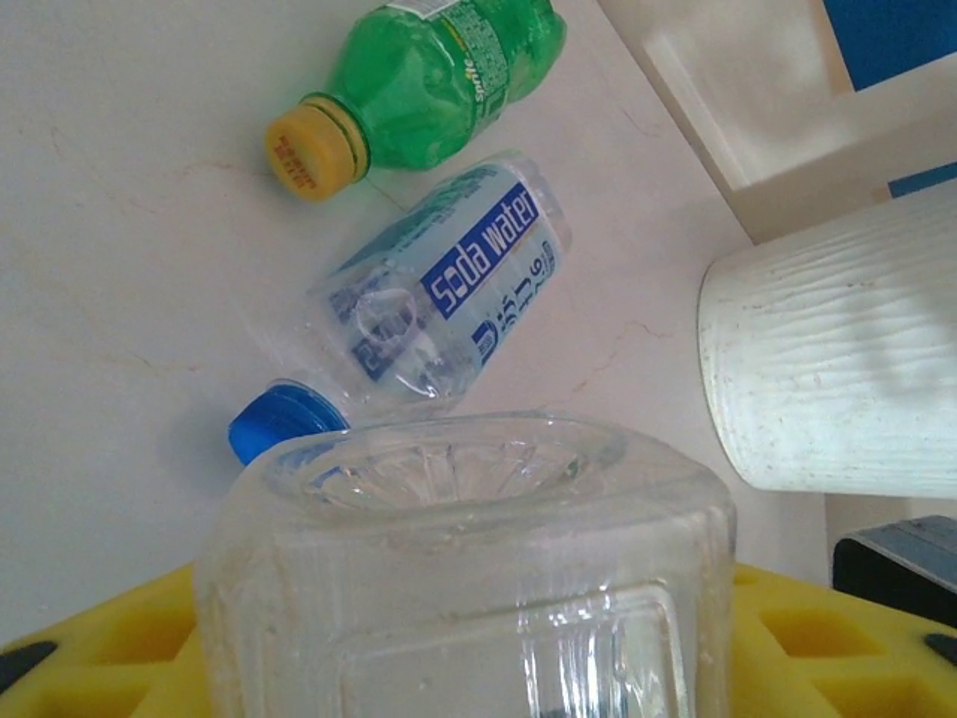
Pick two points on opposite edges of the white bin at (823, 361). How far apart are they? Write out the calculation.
True size ≈ 21.5 cm
Edge pixels: (826, 223), (826, 492)
Size in pixels = 492 − 223 = 269 px
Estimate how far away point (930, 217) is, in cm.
39.2
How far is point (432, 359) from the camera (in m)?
0.18
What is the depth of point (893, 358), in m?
0.38
